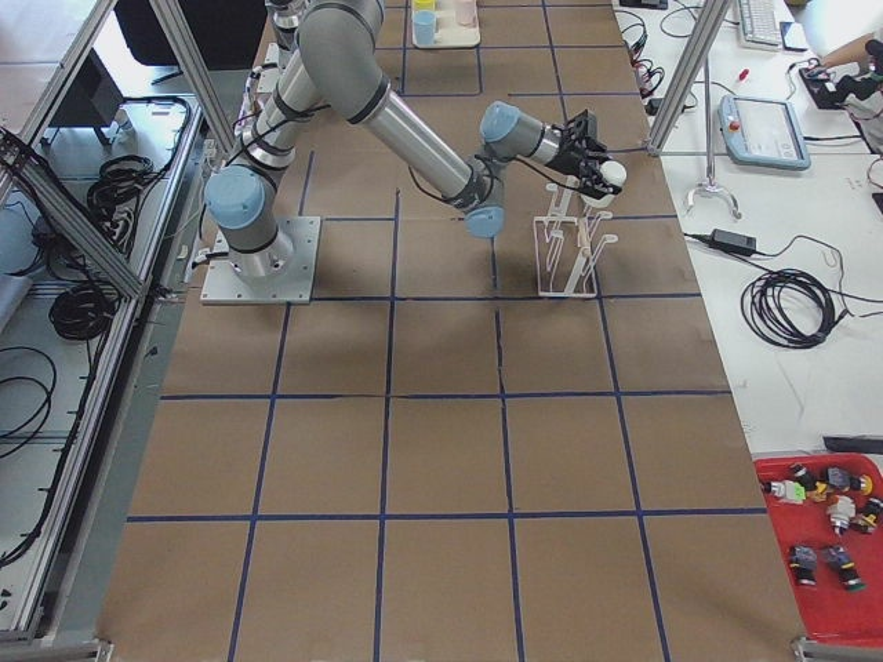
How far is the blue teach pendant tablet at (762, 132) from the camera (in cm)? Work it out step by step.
True size ≈ 23.2 cm
Edges: (722, 129), (802, 136)
Size in the image = √((802 - 722)² + (136 - 129)²) = 80 px
Focal length ≈ 510 px
Depth = focal length · true size / size in the image = 510 · 23.2 / 80 = 147.9 cm
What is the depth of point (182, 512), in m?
0.953
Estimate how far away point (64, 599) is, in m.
1.596
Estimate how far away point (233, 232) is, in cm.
106.3
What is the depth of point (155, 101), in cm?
253.0
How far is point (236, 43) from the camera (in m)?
2.795
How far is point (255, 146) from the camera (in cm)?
106.1
